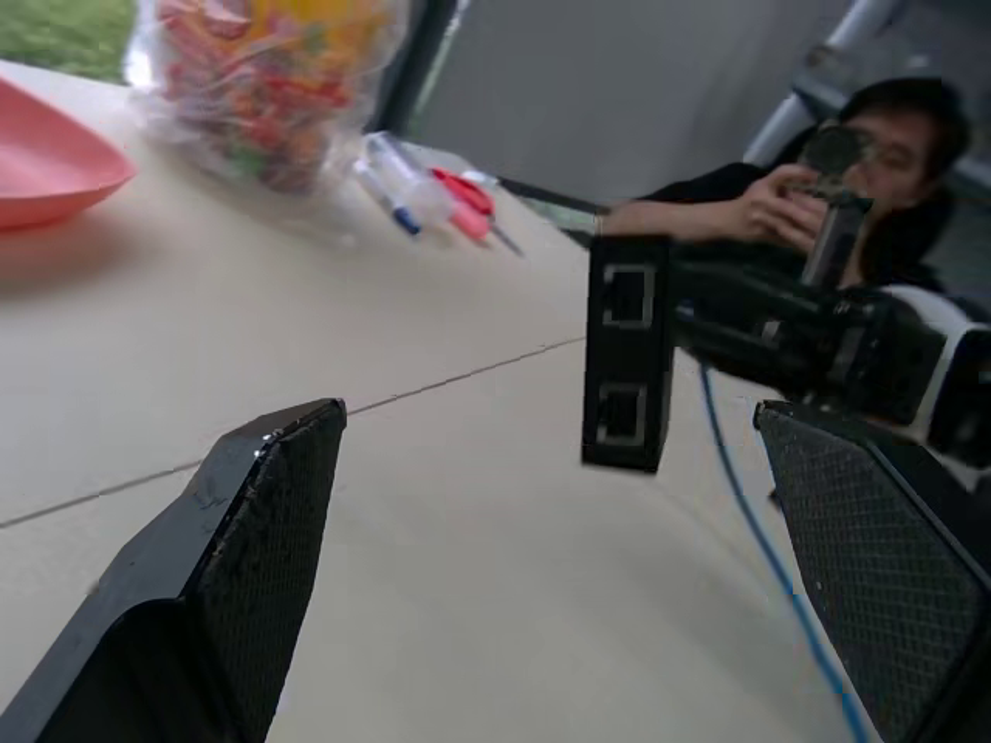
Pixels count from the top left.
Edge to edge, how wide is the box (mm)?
22 millimetres
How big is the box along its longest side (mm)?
60 millimetres
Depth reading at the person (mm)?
943 millimetres
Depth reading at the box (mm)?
154 millimetres
